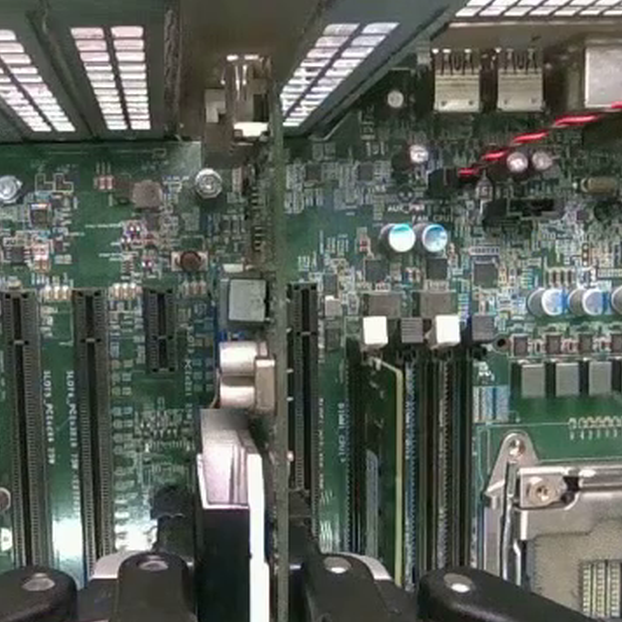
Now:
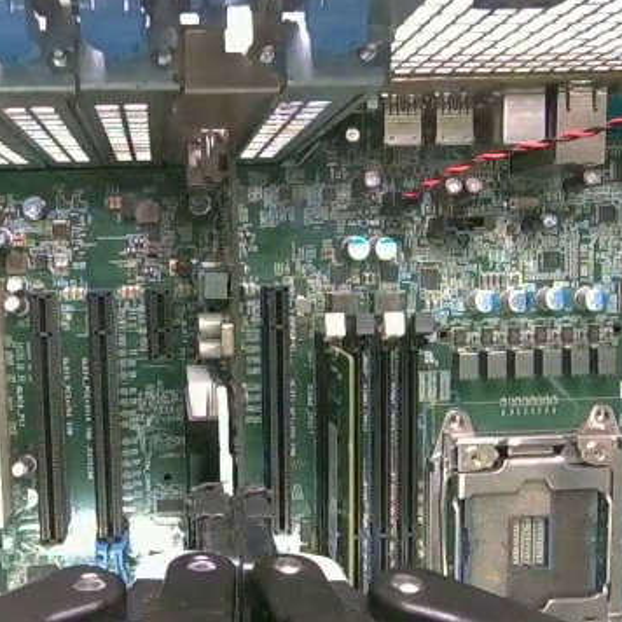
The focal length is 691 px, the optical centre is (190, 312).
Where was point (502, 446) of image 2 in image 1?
[572, 477]
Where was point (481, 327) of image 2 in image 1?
[546, 334]
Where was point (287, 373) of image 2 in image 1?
[314, 388]
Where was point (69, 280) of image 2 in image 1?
[50, 277]
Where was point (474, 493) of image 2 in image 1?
[538, 533]
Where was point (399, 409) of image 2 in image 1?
[448, 432]
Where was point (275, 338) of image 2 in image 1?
[300, 346]
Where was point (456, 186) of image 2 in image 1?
[521, 161]
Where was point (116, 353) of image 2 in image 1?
[107, 365]
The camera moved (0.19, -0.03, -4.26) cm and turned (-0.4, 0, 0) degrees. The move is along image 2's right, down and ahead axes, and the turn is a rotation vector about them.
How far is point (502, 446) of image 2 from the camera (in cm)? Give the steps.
Same point in image 1: (572, 477)
Lens distortion: small
With the camera's turn undone = (572, 477) rotated by (0.4, 0, 0) degrees = (571, 472)
Disparity in x = 571 − 502 = 69 px
Pixels from centre = 571 − 190 = 381 px
Depth = (focal length × move right − pixels from centre × move ahead) ÷ disparity = (691 × 0.19 − 381 × (-4.26)) ÷ 69 = (131.29 − (-1623.06)) ÷ 69 = 1754.35 ÷ 69 = 25.4 cm
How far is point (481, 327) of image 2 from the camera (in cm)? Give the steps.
Same point in image 1: (546, 334)
Lens distortion: small
With the camera's turn undone = (546, 334) rotated by (0.4, 0, 0) degrees = (546, 329)
Disparity in x = 546 − 481 = 65 px
Pixels from centre = 546 − 190 = 356 px
Depth = (focal length × move right − pixels from centre × move ahead) ÷ disparity = (691 × 0.19 − 356 × (-4.26)) ÷ 65 = (131.29 − (-1516.56)) ÷ 65 = 1647.85 ÷ 65 = 25.4 cm
